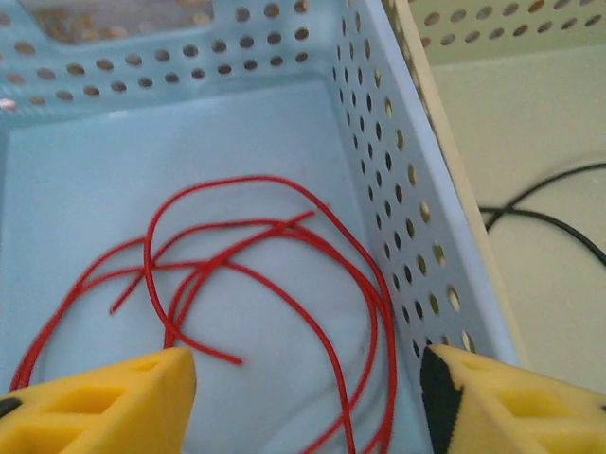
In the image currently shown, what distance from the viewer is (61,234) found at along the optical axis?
0.196 m

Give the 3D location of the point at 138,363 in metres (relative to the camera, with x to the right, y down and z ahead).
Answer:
(-0.035, 0.030, 0.082)

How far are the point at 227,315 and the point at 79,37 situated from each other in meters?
0.151

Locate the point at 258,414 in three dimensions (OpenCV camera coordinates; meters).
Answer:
(-0.018, 0.085, 0.168)

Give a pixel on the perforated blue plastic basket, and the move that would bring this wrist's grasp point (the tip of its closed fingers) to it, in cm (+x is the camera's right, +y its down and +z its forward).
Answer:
(398, 189), offset (3.9, -5.0, 5.7)

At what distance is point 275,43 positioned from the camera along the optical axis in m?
0.198

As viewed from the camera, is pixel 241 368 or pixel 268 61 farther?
pixel 268 61

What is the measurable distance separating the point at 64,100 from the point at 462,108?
228 mm

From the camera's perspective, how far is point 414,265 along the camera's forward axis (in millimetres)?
145

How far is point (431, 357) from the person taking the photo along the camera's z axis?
0.283 ft

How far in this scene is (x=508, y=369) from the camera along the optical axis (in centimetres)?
7.5

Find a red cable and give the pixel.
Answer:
(287, 297)

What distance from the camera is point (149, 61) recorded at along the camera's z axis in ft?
0.634

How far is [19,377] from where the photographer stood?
16.9 centimetres

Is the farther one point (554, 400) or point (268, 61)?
point (268, 61)

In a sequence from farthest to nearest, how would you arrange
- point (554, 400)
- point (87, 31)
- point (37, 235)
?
1. point (37, 235)
2. point (87, 31)
3. point (554, 400)

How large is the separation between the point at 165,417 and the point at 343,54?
17.3 centimetres

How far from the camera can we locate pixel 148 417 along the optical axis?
74mm

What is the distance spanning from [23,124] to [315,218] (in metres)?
0.176
